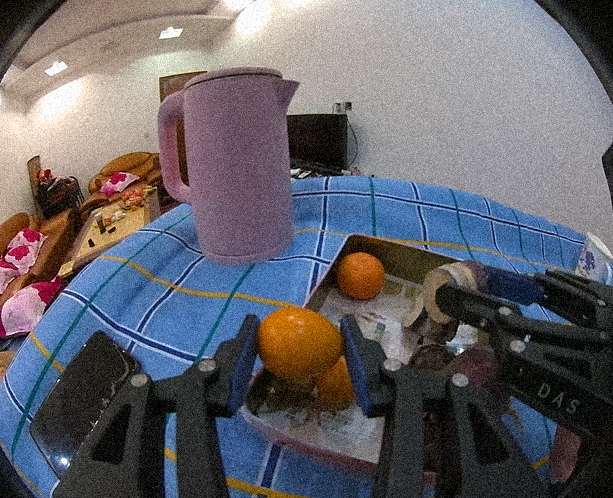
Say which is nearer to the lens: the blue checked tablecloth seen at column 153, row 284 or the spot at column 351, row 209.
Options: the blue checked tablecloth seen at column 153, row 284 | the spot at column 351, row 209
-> the blue checked tablecloth seen at column 153, row 284
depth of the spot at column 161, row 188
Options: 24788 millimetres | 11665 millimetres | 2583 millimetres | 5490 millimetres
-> 2583 millimetres
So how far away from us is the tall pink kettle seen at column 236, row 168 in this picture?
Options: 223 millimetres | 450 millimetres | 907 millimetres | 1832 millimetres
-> 223 millimetres
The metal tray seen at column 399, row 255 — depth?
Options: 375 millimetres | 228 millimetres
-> 228 millimetres
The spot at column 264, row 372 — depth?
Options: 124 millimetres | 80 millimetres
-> 124 millimetres
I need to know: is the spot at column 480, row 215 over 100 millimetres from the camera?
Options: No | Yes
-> Yes
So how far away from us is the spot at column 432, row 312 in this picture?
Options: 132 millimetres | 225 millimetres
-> 132 millimetres
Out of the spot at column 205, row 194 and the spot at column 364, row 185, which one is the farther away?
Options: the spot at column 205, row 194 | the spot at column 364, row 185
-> the spot at column 364, row 185
